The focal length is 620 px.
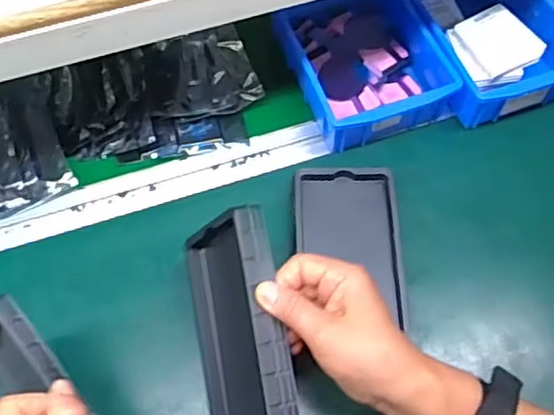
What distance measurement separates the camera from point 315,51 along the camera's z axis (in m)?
0.65

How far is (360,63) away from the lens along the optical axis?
634 millimetres

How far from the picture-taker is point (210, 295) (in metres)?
0.51

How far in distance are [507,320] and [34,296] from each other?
41.4 cm

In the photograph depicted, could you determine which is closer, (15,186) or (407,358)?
(407,358)

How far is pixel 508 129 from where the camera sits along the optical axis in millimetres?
628

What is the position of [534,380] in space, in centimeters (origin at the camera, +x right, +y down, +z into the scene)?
(21.6, 14.5, 53.1)

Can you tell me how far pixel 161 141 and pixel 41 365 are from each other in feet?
0.93

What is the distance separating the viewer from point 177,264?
563 mm

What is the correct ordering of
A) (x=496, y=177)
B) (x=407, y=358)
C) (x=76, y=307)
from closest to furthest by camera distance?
(x=407, y=358) → (x=76, y=307) → (x=496, y=177)

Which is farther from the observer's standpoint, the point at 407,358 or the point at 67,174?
the point at 67,174

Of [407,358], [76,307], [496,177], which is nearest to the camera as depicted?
[407,358]

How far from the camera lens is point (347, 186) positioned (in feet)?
1.88

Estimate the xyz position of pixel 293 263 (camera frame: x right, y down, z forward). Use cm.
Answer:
(1.1, 3.9, 43.6)

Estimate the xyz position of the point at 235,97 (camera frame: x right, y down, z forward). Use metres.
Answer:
(-0.042, -0.112, 0.622)

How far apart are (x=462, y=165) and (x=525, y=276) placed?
0.12 metres

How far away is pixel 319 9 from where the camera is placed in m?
0.68

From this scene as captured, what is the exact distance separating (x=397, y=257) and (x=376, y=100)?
0.548 ft

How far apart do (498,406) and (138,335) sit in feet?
0.95

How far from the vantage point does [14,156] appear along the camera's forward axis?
1.909ft

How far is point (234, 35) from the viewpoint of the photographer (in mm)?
678

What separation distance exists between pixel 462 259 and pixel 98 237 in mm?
333

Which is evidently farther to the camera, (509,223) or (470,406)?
(509,223)
